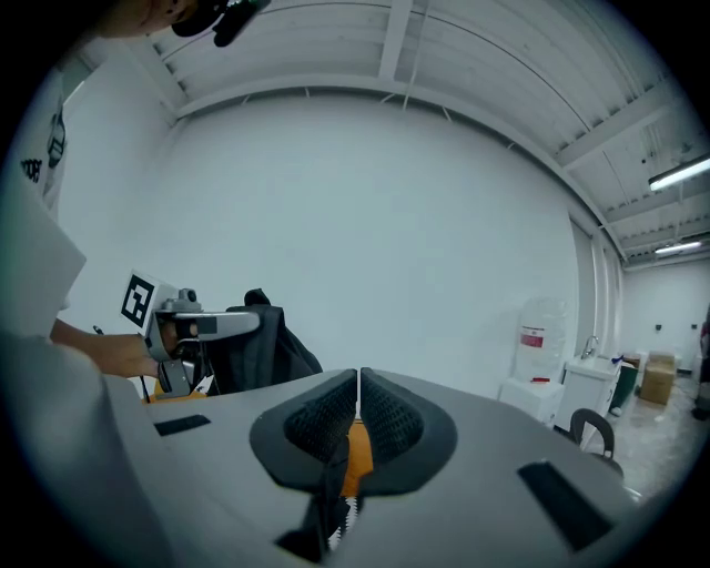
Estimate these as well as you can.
camera-nearest of the surface at (x=200, y=273) and the surface at (x=494, y=223): The surface at (x=200, y=273).
depth reading for the surface at (x=246, y=210): 808 mm.
the surface at (x=509, y=314) ↔ the surface at (x=246, y=210) distance: 1730 mm.
camera-to-surface at (x=302, y=302) distance: 784 mm.
the surface at (x=414, y=206) distance from viewpoint: 877 mm.
the surface at (x=287, y=322) distance from the surface at (x=414, y=206): 916 mm.
the surface at (x=287, y=322) camera depth: 769 mm.
